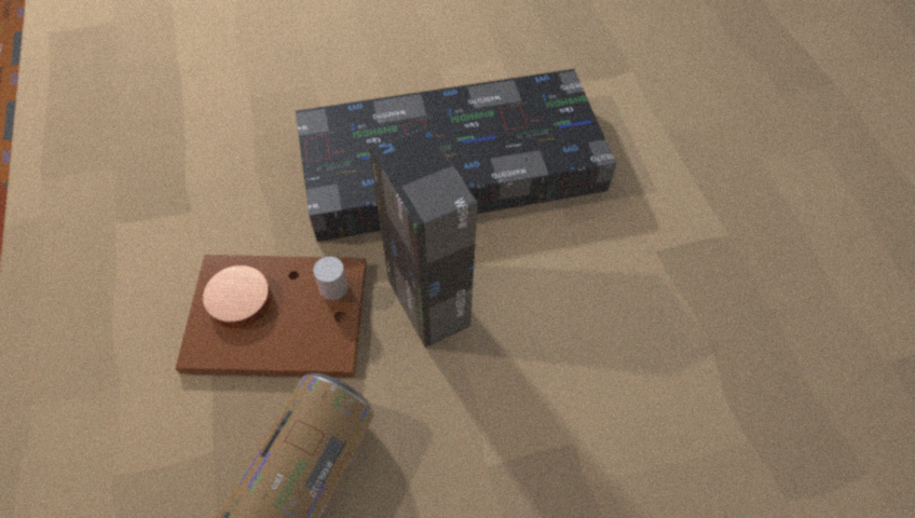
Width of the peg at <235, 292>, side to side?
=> 4.6 cm
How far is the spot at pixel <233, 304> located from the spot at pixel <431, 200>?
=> 19.5 cm
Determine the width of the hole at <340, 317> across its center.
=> 0.9 cm
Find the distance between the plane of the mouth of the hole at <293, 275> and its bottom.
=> 0.6 cm
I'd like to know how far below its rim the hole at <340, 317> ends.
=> 0.4 cm
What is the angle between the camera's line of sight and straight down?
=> 32 degrees
